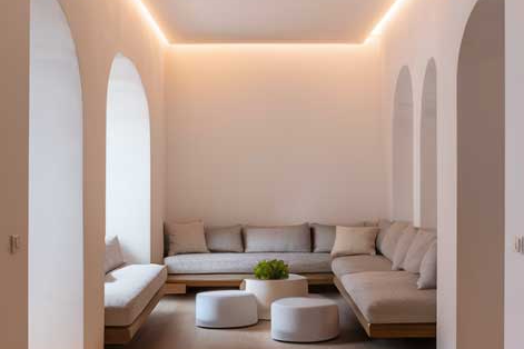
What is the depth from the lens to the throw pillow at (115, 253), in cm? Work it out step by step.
Edge pixels: (114, 236), (113, 271)
Actual size across the view ≈ 32.3 cm
Apparent size = √((114 − 113)² + (271 − 236)²) = 35 px
Focal length ≈ 810 px
Depth = focal length × actual size / apparent size = 810 × 32.3 / 35 = 747.5 cm
